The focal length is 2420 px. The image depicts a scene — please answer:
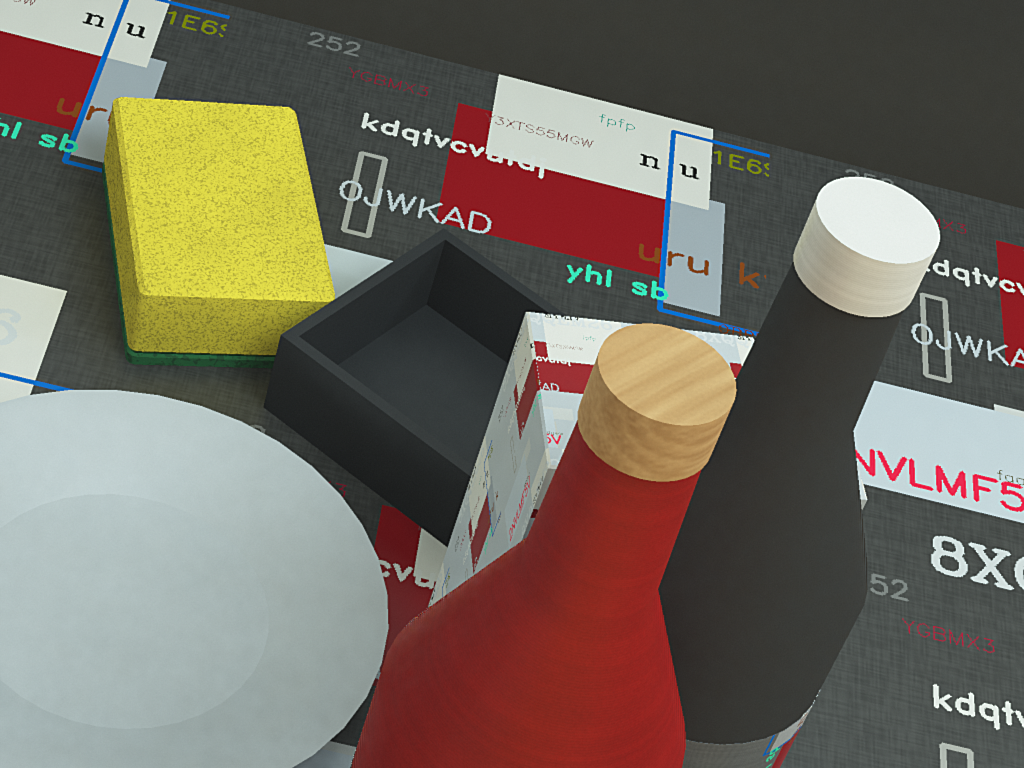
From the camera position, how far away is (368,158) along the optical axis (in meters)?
1.015

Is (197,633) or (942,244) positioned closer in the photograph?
(197,633)

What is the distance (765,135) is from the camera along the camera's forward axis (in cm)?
121.5

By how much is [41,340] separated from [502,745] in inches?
15.69

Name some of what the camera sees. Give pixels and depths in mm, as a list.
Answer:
- sponge (211,231): 901 mm

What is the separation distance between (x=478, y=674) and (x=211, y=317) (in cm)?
36.4

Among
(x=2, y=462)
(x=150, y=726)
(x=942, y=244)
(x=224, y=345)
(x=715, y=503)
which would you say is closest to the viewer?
(x=715, y=503)

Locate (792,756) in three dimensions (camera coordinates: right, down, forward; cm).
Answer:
(9.7, 12.9, 83.8)

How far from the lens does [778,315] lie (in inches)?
22.71

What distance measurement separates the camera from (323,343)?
0.895m

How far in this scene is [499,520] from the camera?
2.405 feet

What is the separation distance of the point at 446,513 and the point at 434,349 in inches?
3.82

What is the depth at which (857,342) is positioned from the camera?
568 mm

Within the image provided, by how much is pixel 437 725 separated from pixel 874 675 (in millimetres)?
353

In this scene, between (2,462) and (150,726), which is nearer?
(150,726)

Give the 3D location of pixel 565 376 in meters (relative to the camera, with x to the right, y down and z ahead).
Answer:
(0.016, -0.002, 0.710)

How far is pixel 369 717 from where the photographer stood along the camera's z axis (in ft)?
1.918

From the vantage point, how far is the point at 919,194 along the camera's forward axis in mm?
1091
